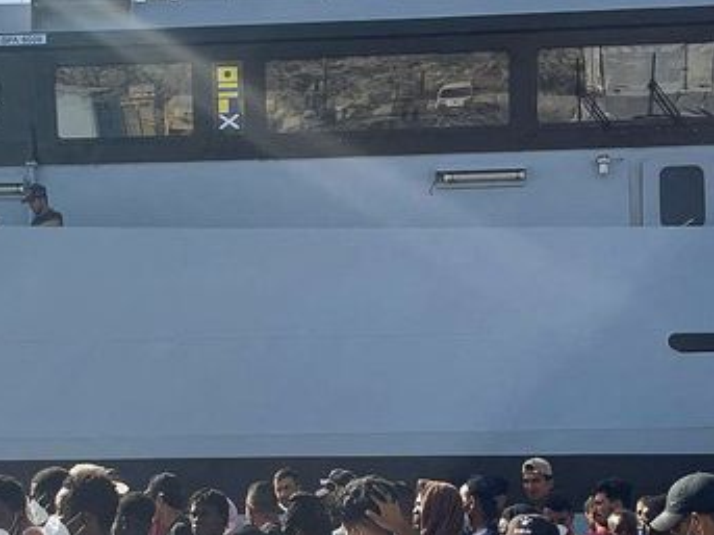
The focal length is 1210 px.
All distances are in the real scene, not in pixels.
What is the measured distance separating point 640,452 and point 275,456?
2.63 m

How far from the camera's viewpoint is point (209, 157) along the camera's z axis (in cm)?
976

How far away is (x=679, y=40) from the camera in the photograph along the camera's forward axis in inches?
376

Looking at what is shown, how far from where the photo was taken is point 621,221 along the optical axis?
952 cm

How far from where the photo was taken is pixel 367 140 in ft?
31.9

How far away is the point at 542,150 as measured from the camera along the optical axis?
9607mm

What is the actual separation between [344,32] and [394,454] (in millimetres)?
3306

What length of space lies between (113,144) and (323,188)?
69.0 inches

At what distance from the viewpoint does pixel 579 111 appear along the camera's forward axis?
962 cm

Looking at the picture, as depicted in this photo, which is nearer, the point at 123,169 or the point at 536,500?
the point at 536,500

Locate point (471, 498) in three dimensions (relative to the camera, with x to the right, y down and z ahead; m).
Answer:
(0.52, 1.05, 5.47)

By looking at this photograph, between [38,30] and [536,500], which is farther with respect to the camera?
[38,30]

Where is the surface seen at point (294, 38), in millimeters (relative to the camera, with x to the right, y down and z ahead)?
(-496, -1781, 9674)

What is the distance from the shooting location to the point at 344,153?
31.9ft

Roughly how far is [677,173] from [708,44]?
991 mm

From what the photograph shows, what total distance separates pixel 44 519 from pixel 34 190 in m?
4.86

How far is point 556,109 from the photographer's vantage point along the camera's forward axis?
962 cm

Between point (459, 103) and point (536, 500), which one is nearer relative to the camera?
point (536, 500)

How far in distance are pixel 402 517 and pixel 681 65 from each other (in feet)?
22.1

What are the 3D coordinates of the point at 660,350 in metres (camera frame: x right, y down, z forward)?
(2.22, 0.62, 9.00)

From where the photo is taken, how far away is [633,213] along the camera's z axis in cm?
953
